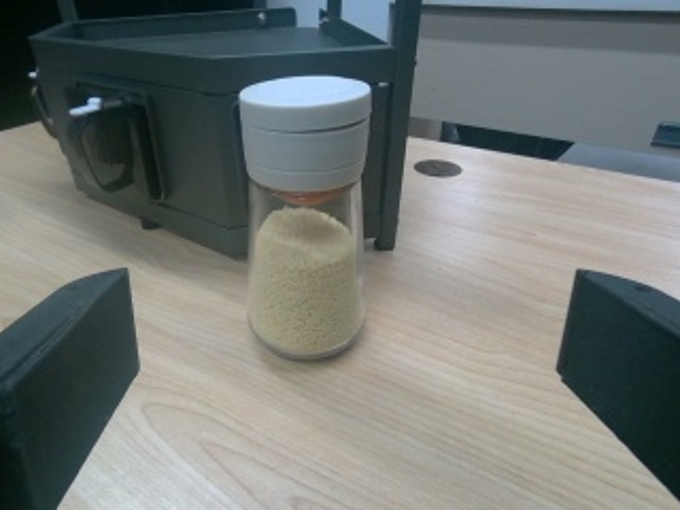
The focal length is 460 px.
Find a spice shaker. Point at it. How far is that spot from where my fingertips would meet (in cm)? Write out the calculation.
Where the fingertips would meet: at (340, 290), depth ≈ 11.2 cm
Spice shaker: at (304, 111), depth ≈ 19.1 cm
Forward = object depth − fingertip depth = 19.1 − 11.2 = 7.9 cm
Right of the fingertips ≈ -0.8 cm
Down from the fingertips ≈ -6.8 cm
Total distance = √(forward² + right² + down²) = √(7.9² + (-0.8)² + (-6.8)²) = 10.5 cm
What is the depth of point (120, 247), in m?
0.385
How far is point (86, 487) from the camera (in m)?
0.204
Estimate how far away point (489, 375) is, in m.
0.258
